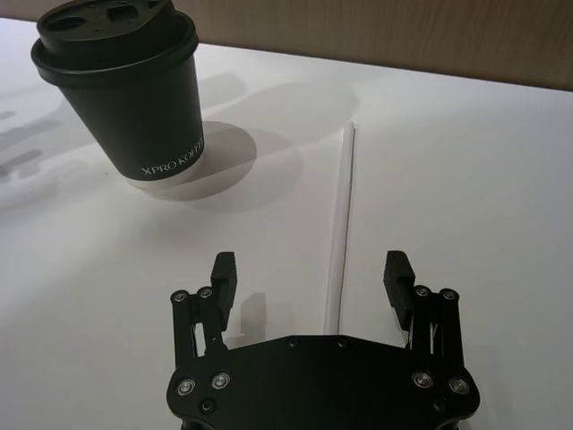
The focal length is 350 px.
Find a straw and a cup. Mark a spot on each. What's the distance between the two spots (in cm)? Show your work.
Straw: pixel (344, 206), depth ≈ 23.5 cm
Cup: pixel (125, 89), depth ≈ 18.1 cm
Gap across the image ≈ 13.5 cm
Depth gap = 23.5 − 18.1 = 5.4 cm
Straight-line distance = √(gap across the image² + depth gap²) = √(13.5² + 5.4²) = 14.5 cm
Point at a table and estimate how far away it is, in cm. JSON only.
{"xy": [466, 135], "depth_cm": 28.0}
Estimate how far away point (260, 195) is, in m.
0.244
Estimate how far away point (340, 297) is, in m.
0.193
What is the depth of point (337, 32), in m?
0.350
